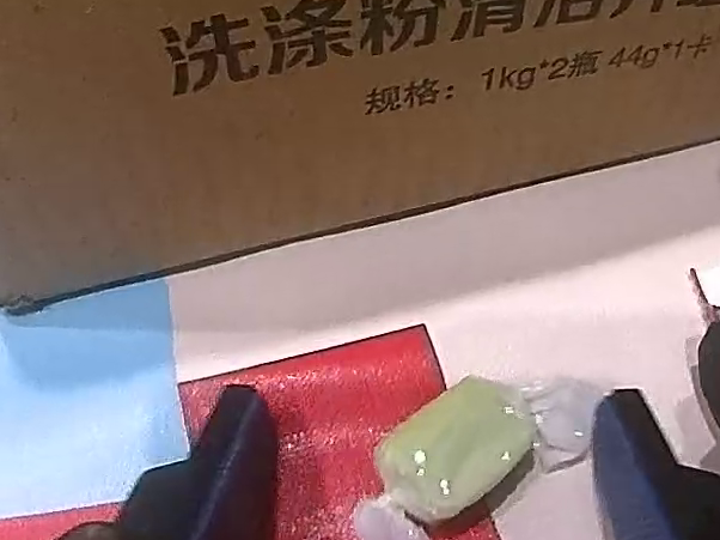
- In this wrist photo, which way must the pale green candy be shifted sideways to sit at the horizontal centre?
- Left.
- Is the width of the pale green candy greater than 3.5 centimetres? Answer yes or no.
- No.
